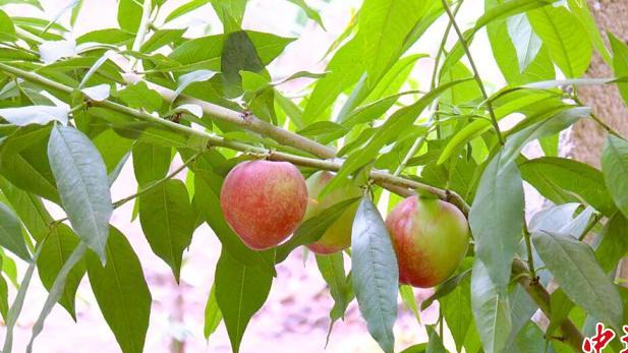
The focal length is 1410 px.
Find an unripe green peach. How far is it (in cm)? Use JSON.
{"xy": [426, 239], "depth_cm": 99.3}
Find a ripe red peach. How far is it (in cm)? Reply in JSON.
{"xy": [264, 201], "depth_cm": 97.2}
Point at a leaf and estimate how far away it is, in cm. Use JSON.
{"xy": [374, 274], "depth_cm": 94.4}
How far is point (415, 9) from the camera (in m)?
0.944
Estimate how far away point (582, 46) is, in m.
1.036
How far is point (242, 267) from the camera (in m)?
1.107
